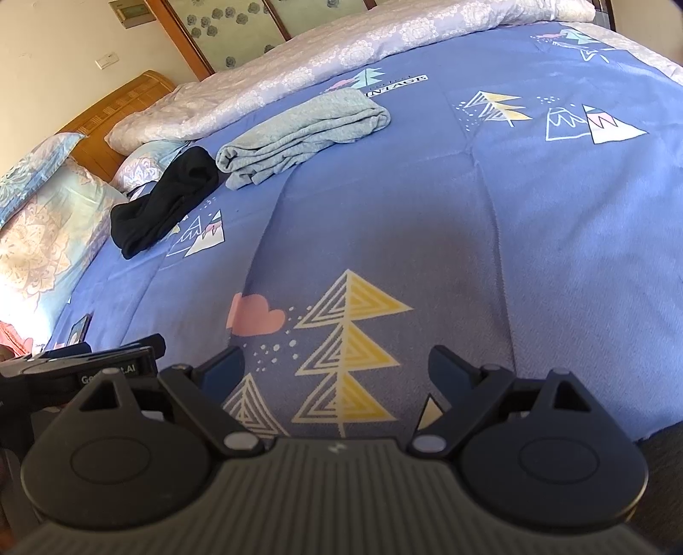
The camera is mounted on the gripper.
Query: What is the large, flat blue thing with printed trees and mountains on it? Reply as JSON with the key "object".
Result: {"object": "bed sheet"}
Query: What's the distance from my viewpoint to the sheet near (470, 256)? (in centimetres)
Result: 22.7
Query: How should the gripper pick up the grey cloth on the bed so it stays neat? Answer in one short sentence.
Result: Grip all the layers together and lift it gently while keeping it level.
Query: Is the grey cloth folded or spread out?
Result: Folded
Query: depth of the surface at (148, 78)
(in centimetres)
Result: 139.2
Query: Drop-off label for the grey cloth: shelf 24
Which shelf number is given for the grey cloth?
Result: Shelf 24
Query: Let me know the depth of the surface at (291, 190). (in centimetres)
Result: 42.7
